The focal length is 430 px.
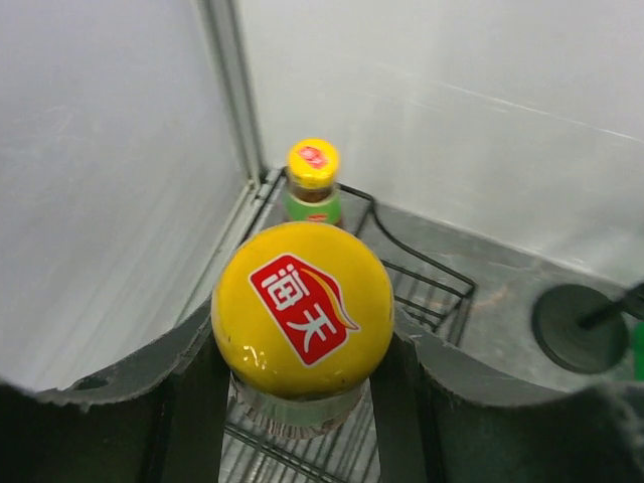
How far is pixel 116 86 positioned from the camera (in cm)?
35.2

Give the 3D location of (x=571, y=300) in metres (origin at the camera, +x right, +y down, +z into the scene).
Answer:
(0.319, 0.076, 0.564)

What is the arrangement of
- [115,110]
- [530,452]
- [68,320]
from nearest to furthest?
[530,452] < [115,110] < [68,320]

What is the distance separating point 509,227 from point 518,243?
0.111 ft

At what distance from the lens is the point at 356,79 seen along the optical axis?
46.9cm

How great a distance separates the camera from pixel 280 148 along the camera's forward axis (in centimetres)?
63.2

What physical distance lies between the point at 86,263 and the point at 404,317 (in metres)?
0.371

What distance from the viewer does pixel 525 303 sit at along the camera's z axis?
1.900ft

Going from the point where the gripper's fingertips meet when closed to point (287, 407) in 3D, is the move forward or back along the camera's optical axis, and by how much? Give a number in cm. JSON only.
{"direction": "back", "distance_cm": 5.5}

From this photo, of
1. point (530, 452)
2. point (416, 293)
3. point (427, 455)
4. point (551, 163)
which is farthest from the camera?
point (416, 293)

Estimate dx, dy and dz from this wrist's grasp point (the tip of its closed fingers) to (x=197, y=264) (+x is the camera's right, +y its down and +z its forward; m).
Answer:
(-0.175, 0.013, 0.480)

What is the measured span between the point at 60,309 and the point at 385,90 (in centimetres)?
38.7

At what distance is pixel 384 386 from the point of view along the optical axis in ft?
0.357

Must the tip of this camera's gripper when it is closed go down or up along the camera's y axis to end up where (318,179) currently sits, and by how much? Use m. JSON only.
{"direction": "up", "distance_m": 0.059}

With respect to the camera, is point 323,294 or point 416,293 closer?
point 323,294

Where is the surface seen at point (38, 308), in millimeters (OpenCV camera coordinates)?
(-241, 57, 358)

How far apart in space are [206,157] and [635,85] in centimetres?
44.5

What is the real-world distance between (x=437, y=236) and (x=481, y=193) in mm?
96

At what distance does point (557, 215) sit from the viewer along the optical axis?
1.742ft

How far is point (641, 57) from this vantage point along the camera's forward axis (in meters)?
0.342

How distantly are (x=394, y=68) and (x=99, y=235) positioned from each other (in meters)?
0.331

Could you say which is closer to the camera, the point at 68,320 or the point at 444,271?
the point at 68,320

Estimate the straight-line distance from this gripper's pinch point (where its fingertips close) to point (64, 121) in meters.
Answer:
0.273

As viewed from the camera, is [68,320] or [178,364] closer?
[178,364]

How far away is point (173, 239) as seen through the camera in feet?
1.768

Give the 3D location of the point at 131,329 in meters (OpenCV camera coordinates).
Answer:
(-0.231, 0.107, 0.517)

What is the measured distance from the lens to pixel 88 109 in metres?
0.333
